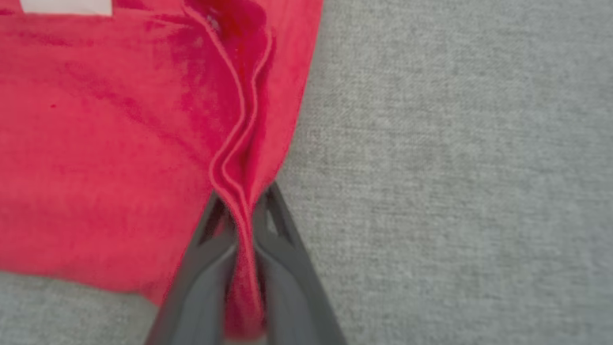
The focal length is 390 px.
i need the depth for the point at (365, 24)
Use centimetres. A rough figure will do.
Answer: ~13 cm
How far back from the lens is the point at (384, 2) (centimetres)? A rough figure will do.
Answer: ~14 cm
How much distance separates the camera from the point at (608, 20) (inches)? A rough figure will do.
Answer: ~6 in
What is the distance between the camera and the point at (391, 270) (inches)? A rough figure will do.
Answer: ~4 in
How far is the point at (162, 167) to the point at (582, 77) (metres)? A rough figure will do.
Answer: ~0.13 m
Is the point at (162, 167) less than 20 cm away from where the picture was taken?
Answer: Yes
